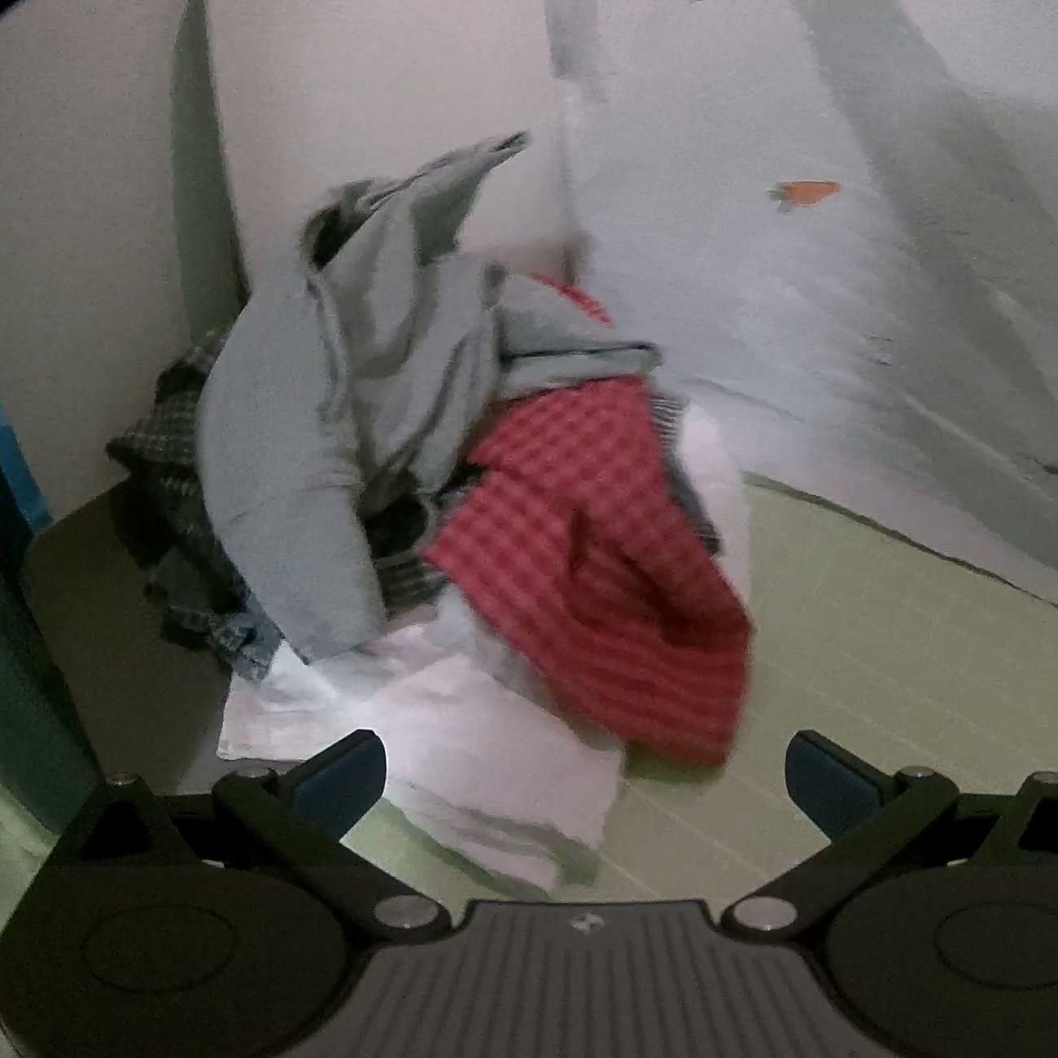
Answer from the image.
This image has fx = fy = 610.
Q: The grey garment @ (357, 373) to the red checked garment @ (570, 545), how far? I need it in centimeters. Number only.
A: 16.8
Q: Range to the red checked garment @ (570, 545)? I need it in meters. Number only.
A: 0.326
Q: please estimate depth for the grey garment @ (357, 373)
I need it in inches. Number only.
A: 13.2
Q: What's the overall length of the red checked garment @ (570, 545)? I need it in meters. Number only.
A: 0.225
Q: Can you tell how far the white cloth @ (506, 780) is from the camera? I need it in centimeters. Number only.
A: 30.0
